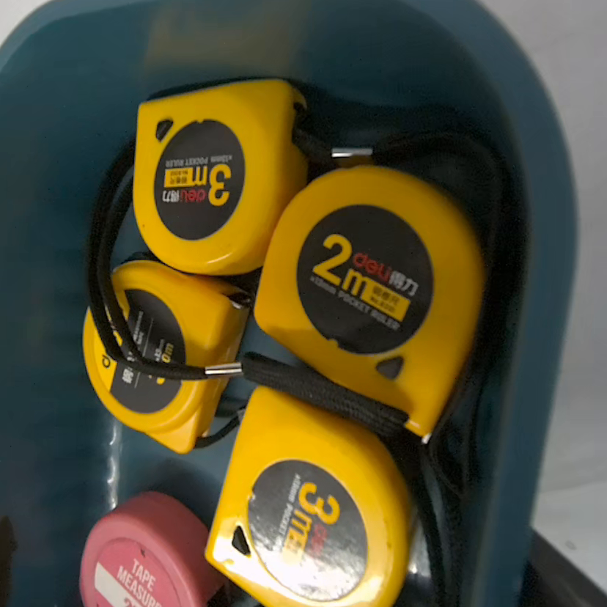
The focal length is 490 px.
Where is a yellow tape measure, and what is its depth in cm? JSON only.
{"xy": [311, 521], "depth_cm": 12.0}
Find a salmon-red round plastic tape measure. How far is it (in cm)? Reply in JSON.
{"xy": [150, 582], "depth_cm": 15.9}
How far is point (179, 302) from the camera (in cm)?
15.5
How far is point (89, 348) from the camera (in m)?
0.172
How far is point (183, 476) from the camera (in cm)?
18.7
